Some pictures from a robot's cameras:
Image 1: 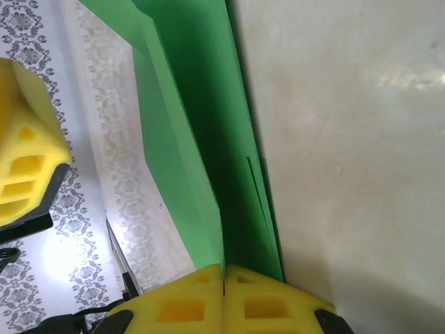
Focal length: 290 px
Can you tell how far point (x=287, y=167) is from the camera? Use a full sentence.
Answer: Looking through the camera, point (x=287, y=167) is about 7.0 cm away.
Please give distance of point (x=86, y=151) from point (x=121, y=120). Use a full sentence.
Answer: The vector from point (x=86, y=151) to point (x=121, y=120) has a length of 41.4 cm.
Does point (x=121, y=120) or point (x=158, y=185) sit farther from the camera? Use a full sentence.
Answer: Of point (x=121, y=120) and point (x=158, y=185), the one with the larger depth is point (x=121, y=120).
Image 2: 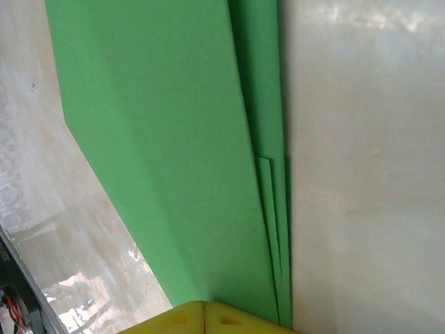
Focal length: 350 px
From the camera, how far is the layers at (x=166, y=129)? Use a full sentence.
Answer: The scene depth at the layers at (x=166, y=129) is 7.9 cm.
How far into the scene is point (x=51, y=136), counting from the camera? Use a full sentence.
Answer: Along the camera's viewing axis, point (x=51, y=136) is 15.4 cm out.
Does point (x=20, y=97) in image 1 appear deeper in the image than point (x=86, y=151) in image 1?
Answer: no
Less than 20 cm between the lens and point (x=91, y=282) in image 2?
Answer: yes
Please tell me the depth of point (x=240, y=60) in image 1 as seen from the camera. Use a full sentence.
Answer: Point (x=240, y=60) in image 1 lies at roughly 7.8 cm from the camera.
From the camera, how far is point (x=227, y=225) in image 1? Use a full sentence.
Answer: The z-distance from the camera to point (x=227, y=225) in image 1 is 10.2 cm.
